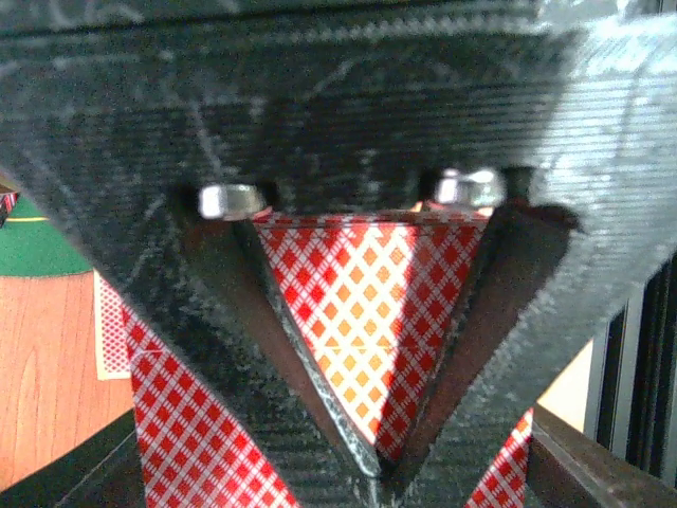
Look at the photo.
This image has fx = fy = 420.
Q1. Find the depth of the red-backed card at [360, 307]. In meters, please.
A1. 0.064m

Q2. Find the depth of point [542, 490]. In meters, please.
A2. 0.067m

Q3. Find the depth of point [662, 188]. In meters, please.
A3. 0.037m

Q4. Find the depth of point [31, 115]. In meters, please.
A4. 0.034m

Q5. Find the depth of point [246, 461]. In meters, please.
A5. 0.067m

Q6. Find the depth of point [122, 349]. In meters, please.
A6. 0.227m

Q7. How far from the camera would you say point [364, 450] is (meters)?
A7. 0.064m

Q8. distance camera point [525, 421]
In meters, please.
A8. 0.068m

